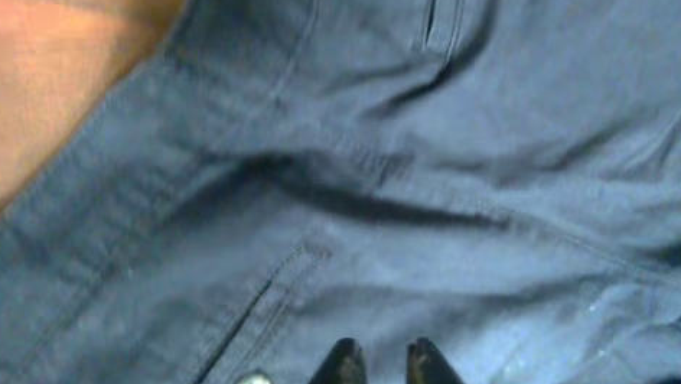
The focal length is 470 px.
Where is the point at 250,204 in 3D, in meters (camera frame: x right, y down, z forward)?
(-0.038, 0.005, 0.208)

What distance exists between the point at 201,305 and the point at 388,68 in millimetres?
133

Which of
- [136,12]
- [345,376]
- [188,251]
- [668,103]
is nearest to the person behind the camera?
[345,376]

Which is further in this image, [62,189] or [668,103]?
[668,103]

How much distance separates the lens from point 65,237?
0.195 m

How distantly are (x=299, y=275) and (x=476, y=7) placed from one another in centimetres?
14.7

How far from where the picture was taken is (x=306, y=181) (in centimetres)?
21.1

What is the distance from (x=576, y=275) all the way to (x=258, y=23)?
0.208 metres

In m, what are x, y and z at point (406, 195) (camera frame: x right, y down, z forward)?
(0.032, 0.002, 0.223)

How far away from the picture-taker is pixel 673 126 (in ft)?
0.786

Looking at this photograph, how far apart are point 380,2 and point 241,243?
0.120m

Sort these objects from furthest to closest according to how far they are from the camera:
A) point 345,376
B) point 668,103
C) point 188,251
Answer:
point 668,103
point 188,251
point 345,376

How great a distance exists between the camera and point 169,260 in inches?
8.09

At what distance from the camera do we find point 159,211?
0.658ft

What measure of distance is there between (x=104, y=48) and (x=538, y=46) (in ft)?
0.613

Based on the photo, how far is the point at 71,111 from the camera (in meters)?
0.186

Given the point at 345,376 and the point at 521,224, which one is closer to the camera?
the point at 345,376

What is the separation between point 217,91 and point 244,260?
73mm

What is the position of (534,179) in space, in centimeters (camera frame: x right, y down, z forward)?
(10.0, -0.6, 23.2)

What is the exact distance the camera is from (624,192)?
0.242 metres

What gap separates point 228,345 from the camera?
219mm

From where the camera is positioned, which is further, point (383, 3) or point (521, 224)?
point (521, 224)

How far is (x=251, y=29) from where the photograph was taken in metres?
0.193
